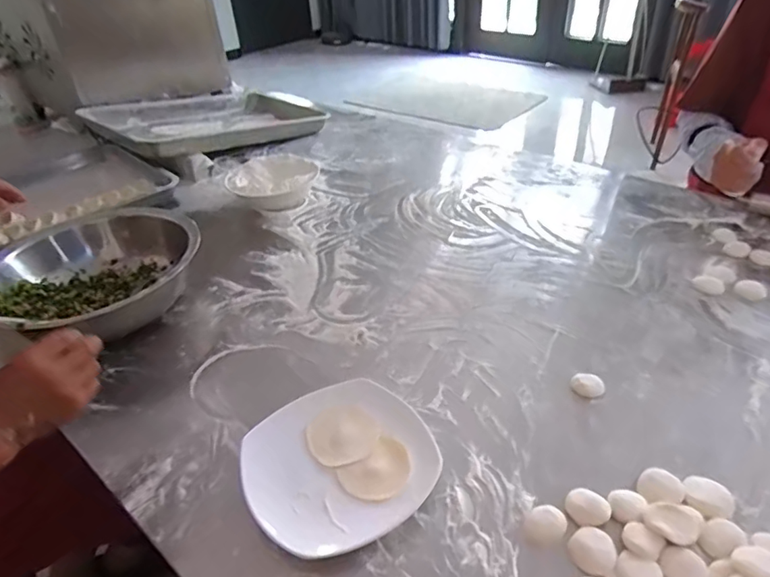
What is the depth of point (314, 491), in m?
0.491
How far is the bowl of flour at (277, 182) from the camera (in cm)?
99.8
